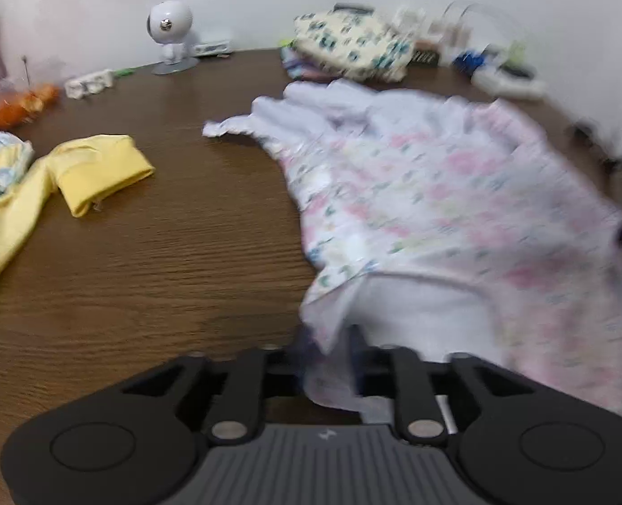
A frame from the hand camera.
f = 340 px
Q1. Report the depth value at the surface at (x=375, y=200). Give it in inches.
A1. 9.7 inches.

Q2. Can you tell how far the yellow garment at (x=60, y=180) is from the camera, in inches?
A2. 10.1 inches.

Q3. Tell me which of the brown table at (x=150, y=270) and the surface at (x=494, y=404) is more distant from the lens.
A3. The brown table at (x=150, y=270).

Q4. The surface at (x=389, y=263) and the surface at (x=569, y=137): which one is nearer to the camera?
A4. The surface at (x=389, y=263).

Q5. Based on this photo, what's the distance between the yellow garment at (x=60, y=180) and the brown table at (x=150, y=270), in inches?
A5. 6.2 inches.

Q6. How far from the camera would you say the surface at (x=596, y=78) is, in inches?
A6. 24.3 inches.

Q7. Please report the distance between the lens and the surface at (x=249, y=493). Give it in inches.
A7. 1.7 inches.

